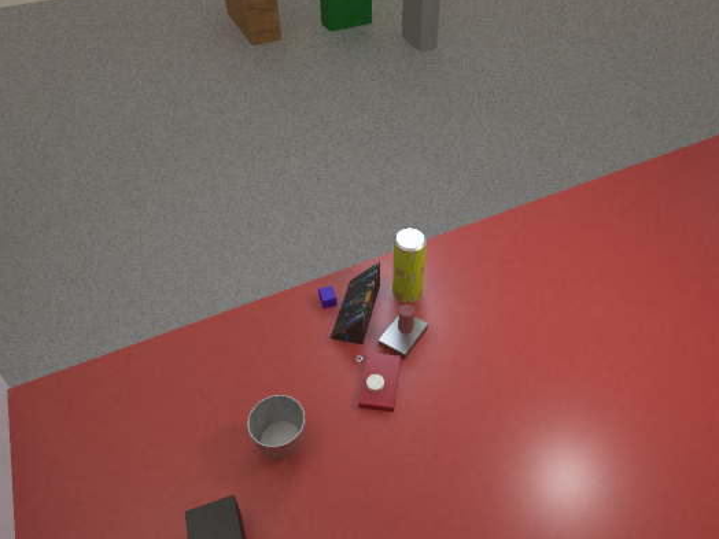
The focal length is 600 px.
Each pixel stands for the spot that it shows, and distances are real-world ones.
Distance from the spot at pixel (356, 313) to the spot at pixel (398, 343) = 8.3 centimeters
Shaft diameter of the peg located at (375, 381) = 2.6 centimeters
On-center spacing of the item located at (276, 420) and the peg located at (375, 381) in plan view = 15.8 centimeters
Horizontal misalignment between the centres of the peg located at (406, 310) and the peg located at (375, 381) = 11.5 centimeters
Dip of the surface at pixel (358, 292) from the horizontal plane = 49 deg
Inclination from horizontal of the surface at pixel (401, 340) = 1 deg
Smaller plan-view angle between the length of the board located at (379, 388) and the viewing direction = 10 deg
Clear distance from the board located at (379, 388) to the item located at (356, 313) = 2.5 centimeters
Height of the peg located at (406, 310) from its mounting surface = 4.5 centimeters
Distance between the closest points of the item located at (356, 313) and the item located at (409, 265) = 2.4 centimeters
